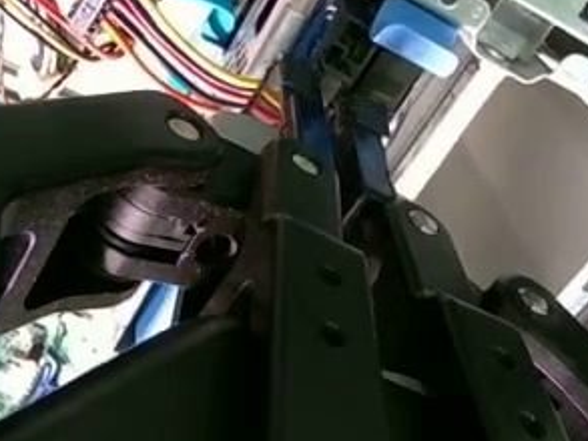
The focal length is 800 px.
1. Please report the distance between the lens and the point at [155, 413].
7.5 cm
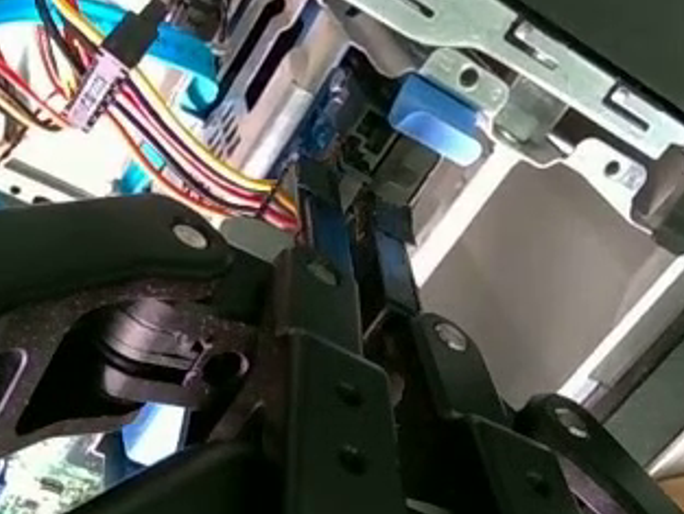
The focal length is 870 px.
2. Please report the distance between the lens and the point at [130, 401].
11.0 cm
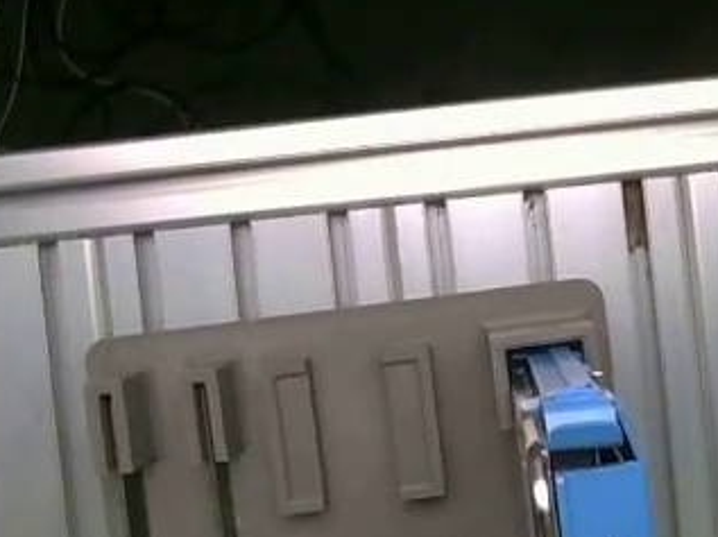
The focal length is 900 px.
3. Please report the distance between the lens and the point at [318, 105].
120.4 cm
